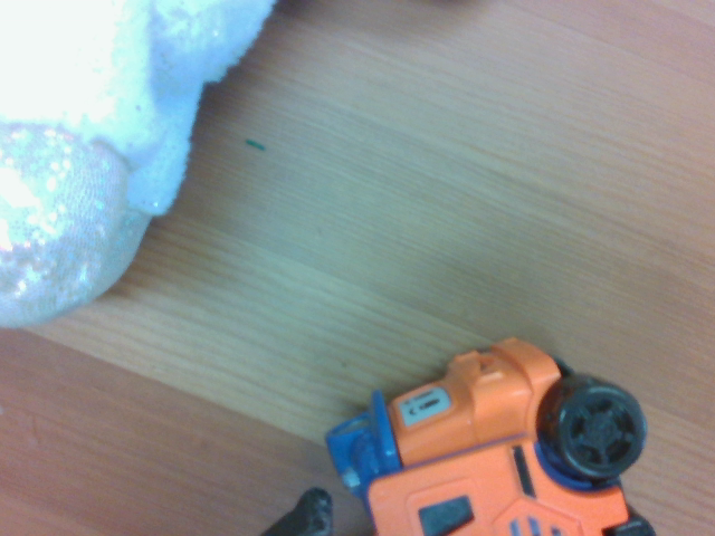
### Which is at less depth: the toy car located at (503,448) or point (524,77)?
That would be the toy car located at (503,448).

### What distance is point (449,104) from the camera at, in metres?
Roughly 0.169 metres from the viewpoint.

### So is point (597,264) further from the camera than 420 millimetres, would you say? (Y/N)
N

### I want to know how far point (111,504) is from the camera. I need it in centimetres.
Somewhere near 17.1 centimetres.

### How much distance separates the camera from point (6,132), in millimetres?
Depth: 107 millimetres.

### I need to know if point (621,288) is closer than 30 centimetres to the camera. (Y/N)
Y

